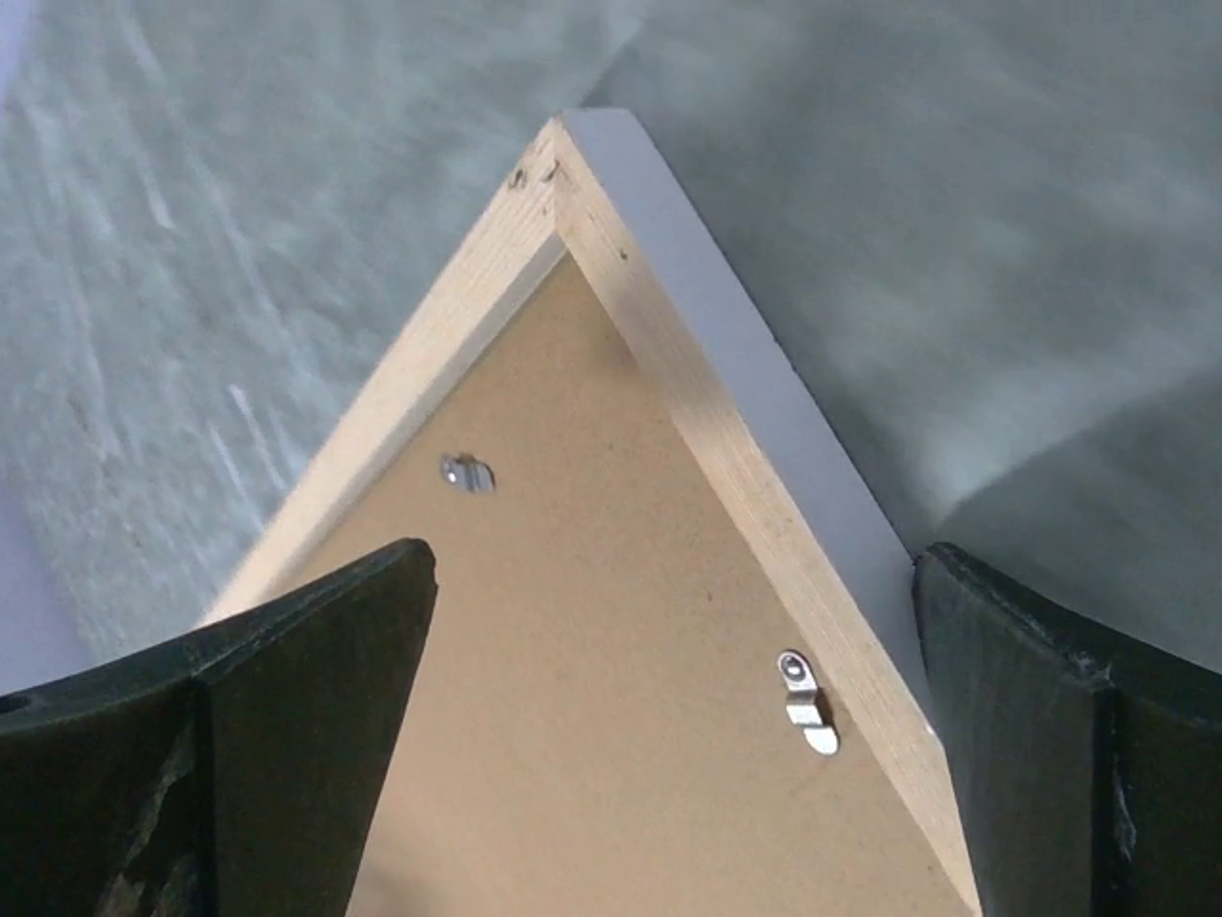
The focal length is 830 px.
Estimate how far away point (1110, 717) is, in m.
0.077
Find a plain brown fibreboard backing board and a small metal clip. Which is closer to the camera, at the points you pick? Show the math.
Plain brown fibreboard backing board: pixel (613, 784), depth ~ 23.3 cm
Small metal clip: pixel (804, 702), depth ~ 17.5 cm
Comparison: 17.5 < 23.3
Answer: small metal clip
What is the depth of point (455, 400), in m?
0.215
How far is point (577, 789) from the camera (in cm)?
24.7
